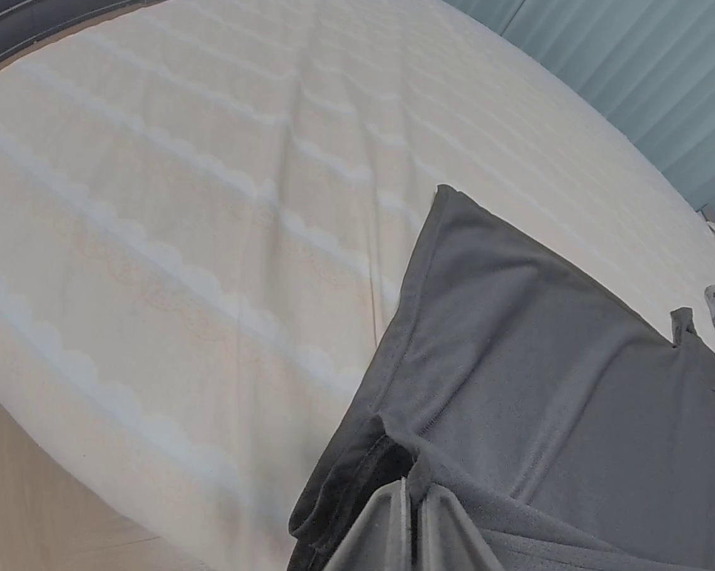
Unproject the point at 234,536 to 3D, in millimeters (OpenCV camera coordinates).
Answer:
(-63, 115, 125)

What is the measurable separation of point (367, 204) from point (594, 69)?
149.7 centimetres

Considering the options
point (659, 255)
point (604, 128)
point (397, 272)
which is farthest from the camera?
point (604, 128)

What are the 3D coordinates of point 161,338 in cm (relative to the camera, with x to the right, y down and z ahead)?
(-10.4, 2.5, 16.1)

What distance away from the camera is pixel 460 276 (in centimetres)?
23.9

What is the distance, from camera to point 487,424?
0.18m

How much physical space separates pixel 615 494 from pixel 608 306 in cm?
19.7

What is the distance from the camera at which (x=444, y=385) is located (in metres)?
0.19

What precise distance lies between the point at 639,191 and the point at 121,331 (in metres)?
0.92

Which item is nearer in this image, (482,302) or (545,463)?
(545,463)

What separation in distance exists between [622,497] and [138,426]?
33.4cm

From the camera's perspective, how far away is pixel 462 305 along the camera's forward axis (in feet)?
0.74

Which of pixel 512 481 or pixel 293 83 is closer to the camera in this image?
pixel 512 481

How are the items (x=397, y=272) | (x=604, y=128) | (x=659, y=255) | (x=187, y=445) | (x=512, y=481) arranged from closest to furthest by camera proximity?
(x=187, y=445)
(x=512, y=481)
(x=397, y=272)
(x=659, y=255)
(x=604, y=128)

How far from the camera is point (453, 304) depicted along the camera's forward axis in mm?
223

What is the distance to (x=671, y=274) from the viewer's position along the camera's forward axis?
429mm

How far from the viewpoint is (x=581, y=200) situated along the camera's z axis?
0.41 m

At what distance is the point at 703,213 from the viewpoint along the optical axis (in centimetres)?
110.9

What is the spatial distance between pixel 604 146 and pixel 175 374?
95.0 cm

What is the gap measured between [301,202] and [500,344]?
0.577 ft

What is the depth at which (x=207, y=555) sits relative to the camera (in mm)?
119

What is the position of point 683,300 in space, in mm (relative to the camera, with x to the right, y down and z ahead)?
(569, 9, 401)

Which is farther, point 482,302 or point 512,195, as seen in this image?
point 512,195
